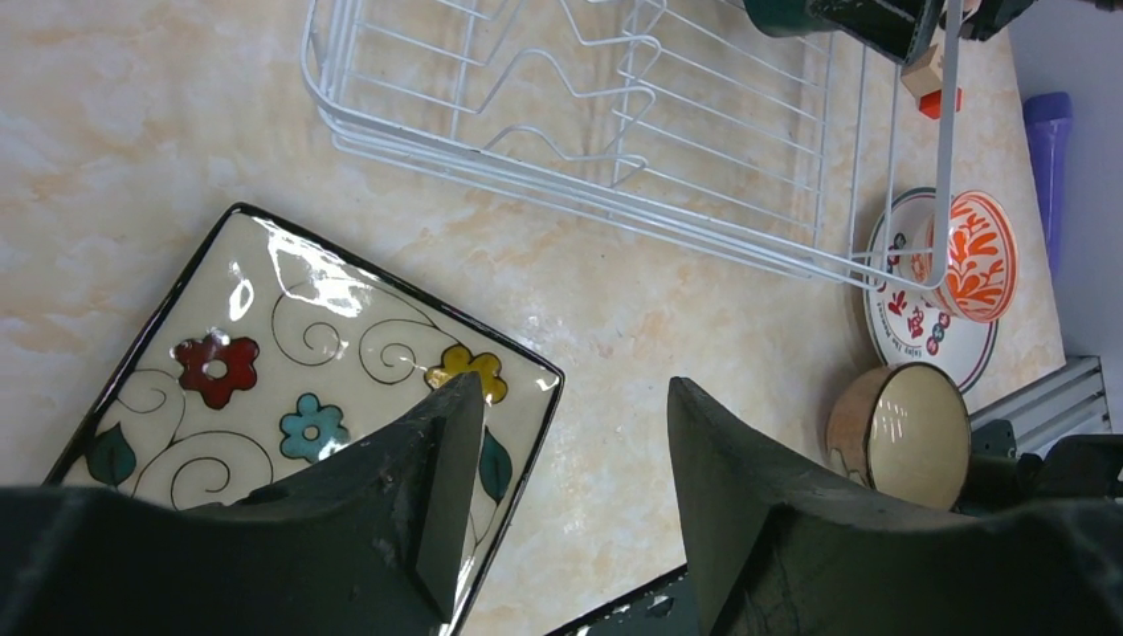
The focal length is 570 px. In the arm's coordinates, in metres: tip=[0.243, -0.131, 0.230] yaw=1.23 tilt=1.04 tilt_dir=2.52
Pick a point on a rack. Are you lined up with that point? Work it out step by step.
Rack: pixel (621, 111)
Going straight down, the gripper lands at: (417, 383)
Error right in the image ≈ 0.137 m
Error up in the image ≈ 0.195 m
Image right, in the arm's axes = (cos(yaw), sin(yaw)) = (cos(1.23), sin(1.23)) = (0.334, 0.942)
Image up, in the arm's axes = (-sin(yaw), cos(yaw)) = (-0.942, 0.334)
Move = error right × image right + error up × image up = 0.137 × (0.334, 0.942) + 0.195 × (-0.942, 0.334) = (-0.138, 0.194) m
Goal = tip + move = (0.243, -0.131) + (-0.138, 0.194) = (0.105, 0.063) m
Length of the move = √((-0.138)² + 0.194²) = 0.238 m
Lined up (within 0.02 m)? 0.238 ≥ 0.02, so no
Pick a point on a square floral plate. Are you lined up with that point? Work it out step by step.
Square floral plate: pixel (294, 347)
Going straight down, the gripper lands at: (417, 383)
Error right in the image ≈ -0.068 m
Error up in the image ≈ 0.018 m
Image right, in the arm's axes = (cos(yaw), sin(yaw)) = (cos(1.23), sin(1.23)) = (0.334, 0.942)
Image up, in the arm's axes = (-sin(yaw), cos(yaw)) = (-0.942, 0.334)
Move = error right × image right + error up × image up = -0.068 × (0.334, 0.942) + 0.018 × (-0.942, 0.334) = (-0.040, -0.058) m
Goal = tip + move = (0.243, -0.131) + (-0.040, -0.058) = (0.203, -0.189) m
Length of the move = √((-0.040)² + (-0.058)²) = 0.070 m
Lined up (within 0.02 m)? 0.070 ≥ 0.02, so no
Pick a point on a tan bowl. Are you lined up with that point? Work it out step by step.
Tan bowl: pixel (898, 424)
Going straight down, the gripper lands at: (417, 383)
Error right in the image ≈ 0.383 m
Error up in the image ≈ -0.034 m
Image right, in the arm's axes = (cos(yaw), sin(yaw)) = (cos(1.23), sin(1.23)) = (0.334, 0.942)
Image up, in the arm's axes = (-sin(yaw), cos(yaw)) = (-0.942, 0.334)
Move = error right × image right + error up × image up = 0.383 × (0.334, 0.942) + (-0.034) × (-0.942, 0.334) = (0.160, 0.349) m
Goal = tip + move = (0.243, -0.131) + (0.160, 0.349) = (0.403, 0.218) m
Length of the move = √(0.160² + 0.349²) = 0.384 m
Lined up (within 0.02 m)? 0.384 ≥ 0.02, so no
